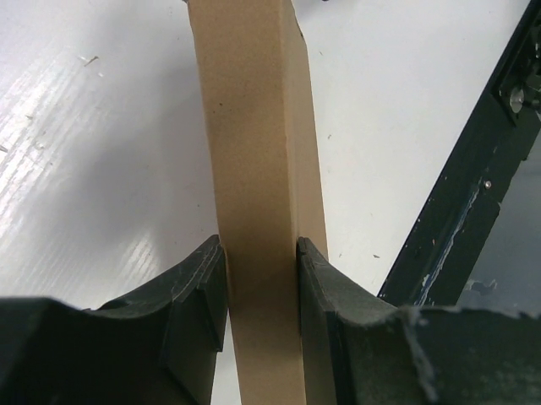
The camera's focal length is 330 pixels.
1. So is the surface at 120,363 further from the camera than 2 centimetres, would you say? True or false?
true
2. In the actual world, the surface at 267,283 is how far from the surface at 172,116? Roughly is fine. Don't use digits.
thirteen centimetres
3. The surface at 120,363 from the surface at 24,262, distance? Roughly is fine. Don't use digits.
seventeen centimetres
